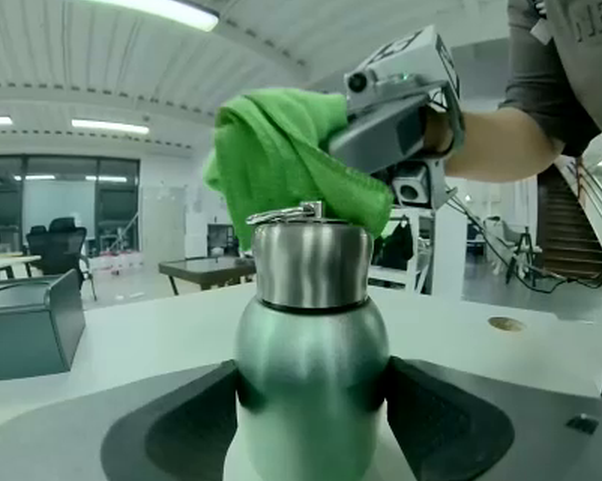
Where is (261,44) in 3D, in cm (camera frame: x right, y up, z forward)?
(-42.9, 210.4, 200.8)

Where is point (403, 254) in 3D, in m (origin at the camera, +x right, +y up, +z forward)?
(0.650, -0.088, 1.369)

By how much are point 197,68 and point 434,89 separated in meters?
3.353

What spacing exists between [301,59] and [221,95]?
1408 mm

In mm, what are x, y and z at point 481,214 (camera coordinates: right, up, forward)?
(5266, 824, 5590)

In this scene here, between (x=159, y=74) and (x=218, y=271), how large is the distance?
114.01 inches

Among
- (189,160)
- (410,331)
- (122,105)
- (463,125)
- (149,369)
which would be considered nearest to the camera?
(463,125)

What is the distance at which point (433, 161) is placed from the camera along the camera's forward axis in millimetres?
173

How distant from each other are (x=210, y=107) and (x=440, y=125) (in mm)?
4194

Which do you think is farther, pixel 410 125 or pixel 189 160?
pixel 189 160

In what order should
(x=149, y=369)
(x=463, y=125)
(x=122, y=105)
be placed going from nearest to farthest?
1. (x=463, y=125)
2. (x=149, y=369)
3. (x=122, y=105)

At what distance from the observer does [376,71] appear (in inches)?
6.75

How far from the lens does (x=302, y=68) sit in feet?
7.965

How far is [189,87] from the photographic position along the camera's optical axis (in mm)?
2767

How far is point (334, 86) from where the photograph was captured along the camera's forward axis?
2.538 m

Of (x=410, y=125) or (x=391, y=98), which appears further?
(x=391, y=98)

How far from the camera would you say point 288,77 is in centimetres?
239.0

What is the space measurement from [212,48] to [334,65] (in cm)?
139.0

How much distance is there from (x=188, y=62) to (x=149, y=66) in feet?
1.699

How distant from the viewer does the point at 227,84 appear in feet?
9.218

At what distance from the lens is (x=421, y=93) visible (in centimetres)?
13.9

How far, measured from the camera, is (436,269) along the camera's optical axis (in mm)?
1724

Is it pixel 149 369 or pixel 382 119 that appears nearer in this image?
pixel 382 119
